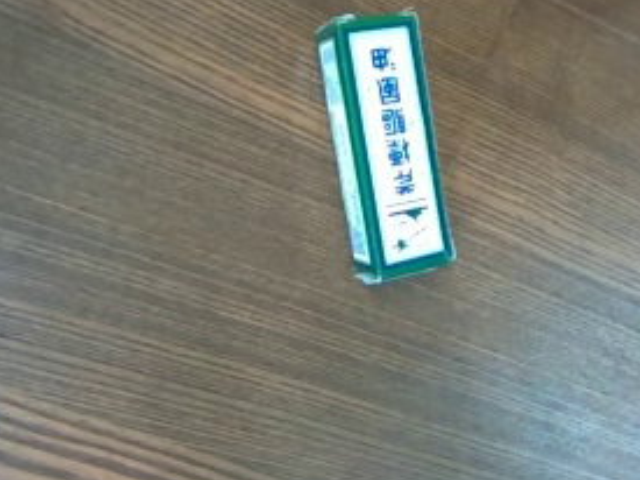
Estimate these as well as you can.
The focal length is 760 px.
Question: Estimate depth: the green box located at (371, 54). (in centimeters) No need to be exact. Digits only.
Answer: 27

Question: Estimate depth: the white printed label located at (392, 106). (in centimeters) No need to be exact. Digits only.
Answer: 27

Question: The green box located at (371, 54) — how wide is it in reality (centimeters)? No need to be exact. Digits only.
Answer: 4

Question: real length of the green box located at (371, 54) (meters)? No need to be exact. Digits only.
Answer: 0.09

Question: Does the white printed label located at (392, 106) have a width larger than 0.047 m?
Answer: no

